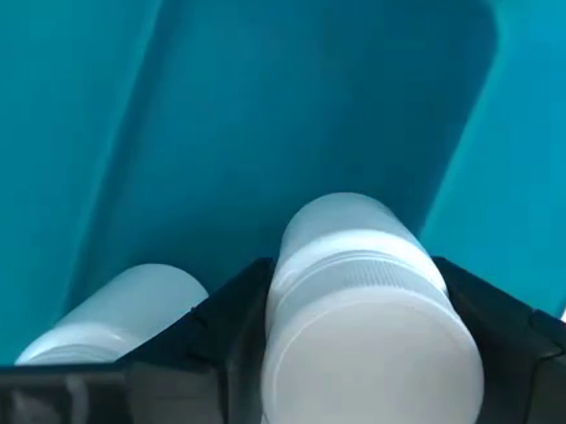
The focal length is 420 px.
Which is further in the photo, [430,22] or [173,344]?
[430,22]

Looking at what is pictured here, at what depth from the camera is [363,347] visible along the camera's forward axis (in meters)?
0.065

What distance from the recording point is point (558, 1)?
130 mm

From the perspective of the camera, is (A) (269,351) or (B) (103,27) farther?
(B) (103,27)

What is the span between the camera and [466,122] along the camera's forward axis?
0.451ft

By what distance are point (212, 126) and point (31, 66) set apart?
0.055 m

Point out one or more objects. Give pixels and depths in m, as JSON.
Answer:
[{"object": "white bottle", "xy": [364, 318], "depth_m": 0.065}]

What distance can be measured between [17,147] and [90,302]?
57 millimetres

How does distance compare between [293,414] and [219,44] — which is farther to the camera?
[219,44]

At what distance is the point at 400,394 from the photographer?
67mm

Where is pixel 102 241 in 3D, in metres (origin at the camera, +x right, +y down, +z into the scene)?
(-0.058, 0.009, 0.142)

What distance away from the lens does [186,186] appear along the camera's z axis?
0.141 meters

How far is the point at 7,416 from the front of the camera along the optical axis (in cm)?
3.5

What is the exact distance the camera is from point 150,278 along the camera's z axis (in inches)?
5.00

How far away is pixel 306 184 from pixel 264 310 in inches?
2.58

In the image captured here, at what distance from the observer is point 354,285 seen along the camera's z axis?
6.6 cm

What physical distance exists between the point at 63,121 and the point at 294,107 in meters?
0.072

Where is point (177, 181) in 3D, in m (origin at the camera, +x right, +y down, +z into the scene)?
(-0.034, -0.010, 0.141)
